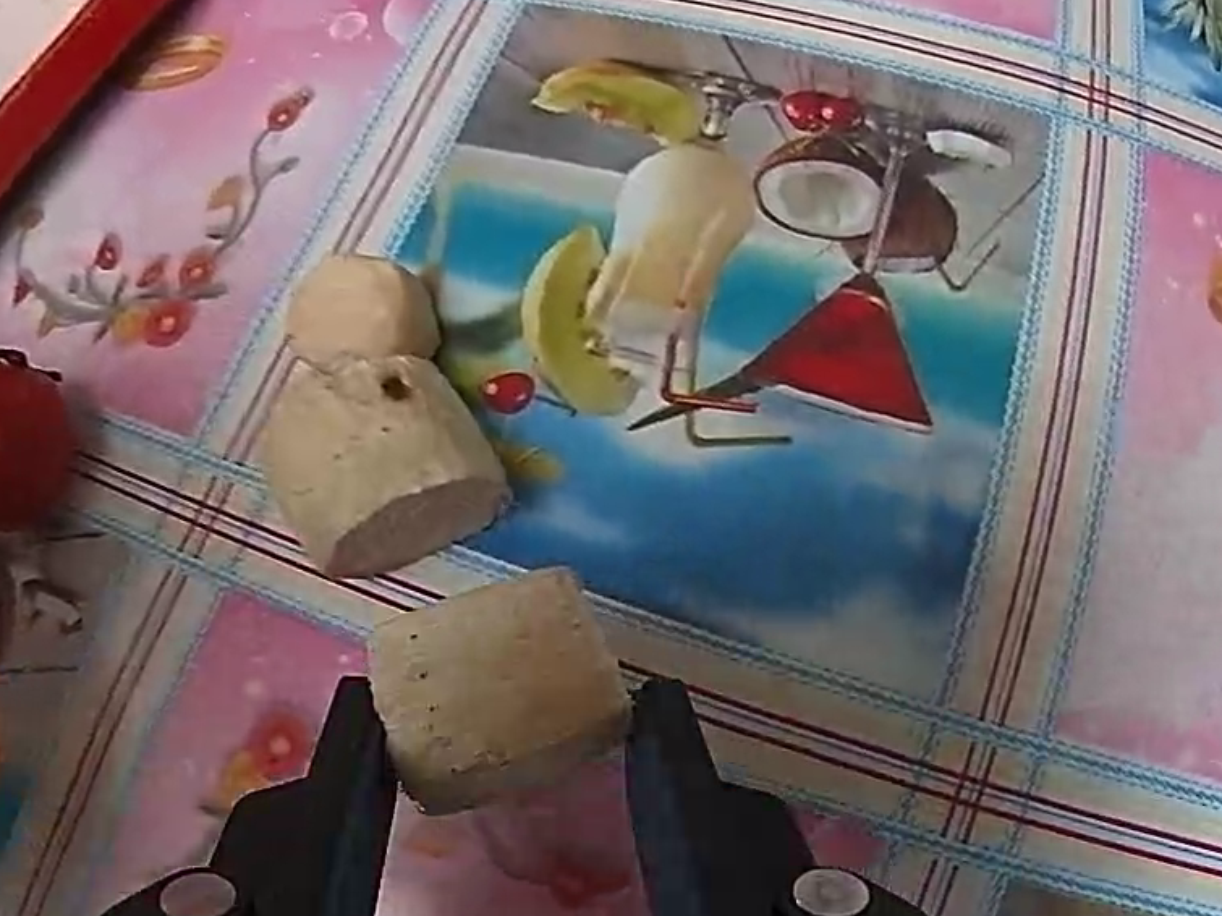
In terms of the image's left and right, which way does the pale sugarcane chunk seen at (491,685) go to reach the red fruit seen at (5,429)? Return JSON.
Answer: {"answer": "left"}
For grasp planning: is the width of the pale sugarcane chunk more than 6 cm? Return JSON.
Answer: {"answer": false}
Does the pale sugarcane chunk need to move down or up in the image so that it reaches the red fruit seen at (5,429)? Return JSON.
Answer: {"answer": "up"}
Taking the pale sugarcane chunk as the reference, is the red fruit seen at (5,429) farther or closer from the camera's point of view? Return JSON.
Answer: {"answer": "farther"}
